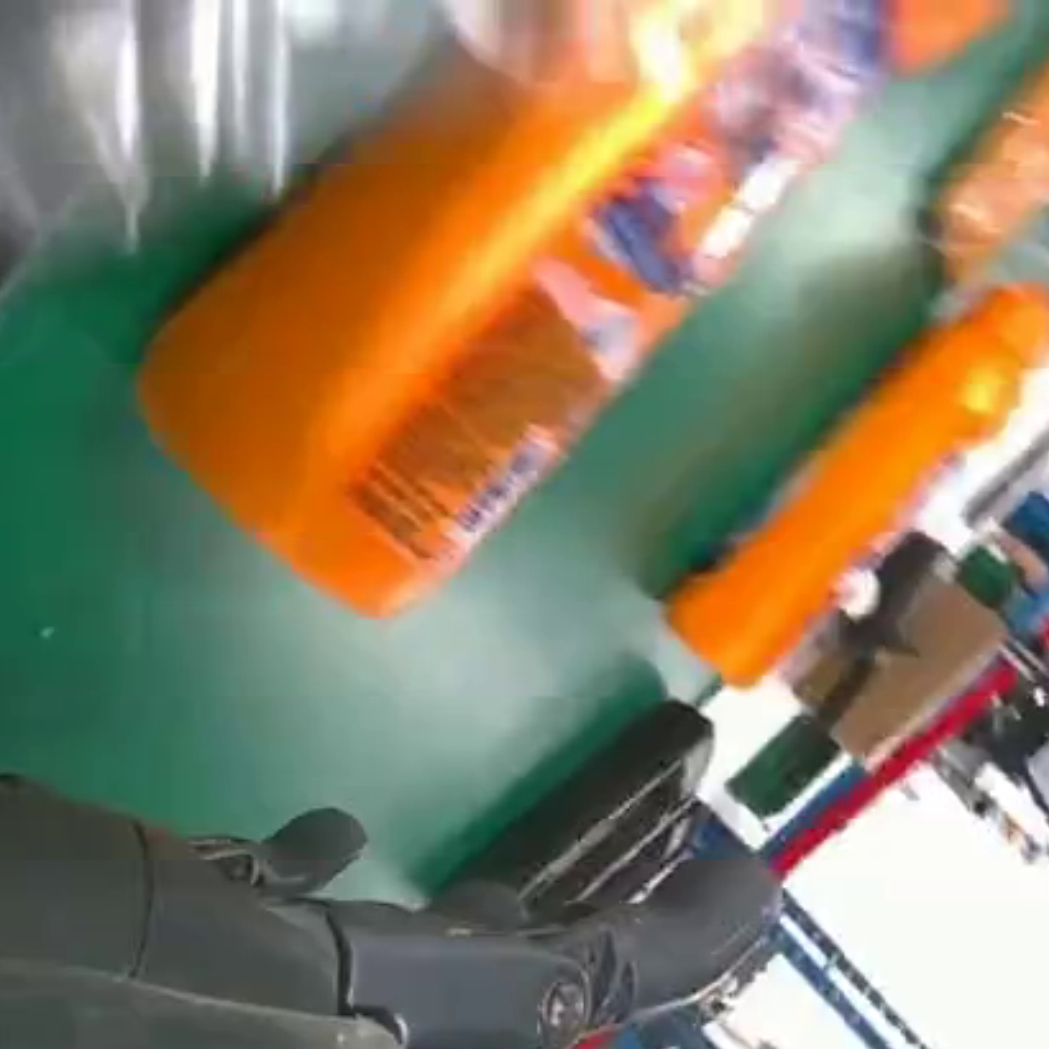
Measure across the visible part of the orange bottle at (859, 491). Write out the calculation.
Real span ≈ 26.0 cm
Edges: (701, 657), (1048, 295)
Apparent span = √((1048 - 701)² + (657 - 295)²) = 501 px
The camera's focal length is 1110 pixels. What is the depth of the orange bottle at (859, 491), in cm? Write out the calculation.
Distance = focal length × real span / apparent span = 1110 × 26.0 / 501 = 57.6 cm
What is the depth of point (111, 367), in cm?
24.7
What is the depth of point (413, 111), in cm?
24.6
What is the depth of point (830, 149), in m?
0.390
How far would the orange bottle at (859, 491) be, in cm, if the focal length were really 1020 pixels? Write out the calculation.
Distance = focal length × real span / apparent span = 1020 × 26.0 / 501 = 52.9 cm
